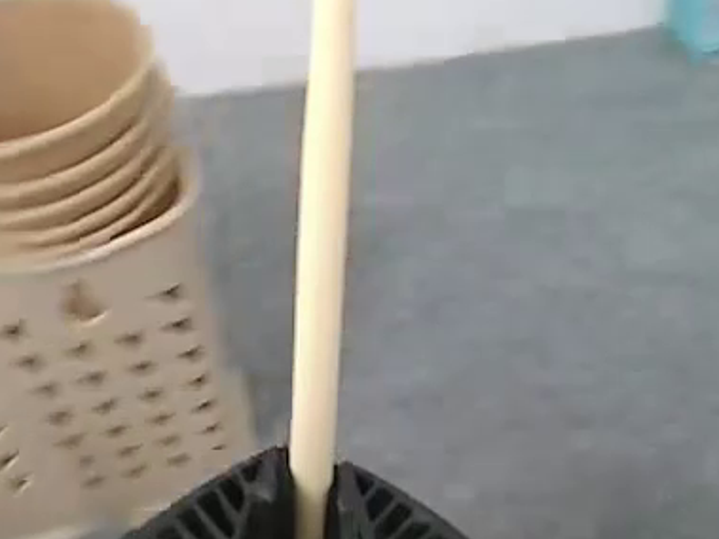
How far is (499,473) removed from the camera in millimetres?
346

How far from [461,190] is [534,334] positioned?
0.328 feet

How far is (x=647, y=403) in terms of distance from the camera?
1.192 ft

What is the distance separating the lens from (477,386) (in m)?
0.374

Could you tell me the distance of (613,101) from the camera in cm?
49.4

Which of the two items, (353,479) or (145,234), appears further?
(145,234)

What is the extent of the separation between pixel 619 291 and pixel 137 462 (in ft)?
0.754

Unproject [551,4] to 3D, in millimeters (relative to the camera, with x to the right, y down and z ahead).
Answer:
(112, -154, 515)

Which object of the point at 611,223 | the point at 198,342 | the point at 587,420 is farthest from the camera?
the point at 611,223

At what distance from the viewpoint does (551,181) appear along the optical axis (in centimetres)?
45.7

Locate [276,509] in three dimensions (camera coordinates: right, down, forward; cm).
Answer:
(-1.2, 3.3, 11.7)

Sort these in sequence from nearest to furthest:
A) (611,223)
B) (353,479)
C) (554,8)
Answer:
(353,479) → (611,223) → (554,8)

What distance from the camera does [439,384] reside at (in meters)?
0.376

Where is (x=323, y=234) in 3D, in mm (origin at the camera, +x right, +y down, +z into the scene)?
(-5, -5, 123)

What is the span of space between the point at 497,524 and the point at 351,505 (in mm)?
232

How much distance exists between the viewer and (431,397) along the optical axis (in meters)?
0.371

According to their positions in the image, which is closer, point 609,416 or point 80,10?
point 80,10

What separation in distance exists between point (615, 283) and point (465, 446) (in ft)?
0.375

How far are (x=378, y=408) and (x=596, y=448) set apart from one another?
9.2 cm

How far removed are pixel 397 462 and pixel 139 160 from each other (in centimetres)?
17.1

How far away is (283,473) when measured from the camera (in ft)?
0.409

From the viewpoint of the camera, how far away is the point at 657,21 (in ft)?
1.739

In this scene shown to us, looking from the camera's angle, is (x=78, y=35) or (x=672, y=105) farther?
(x=672, y=105)
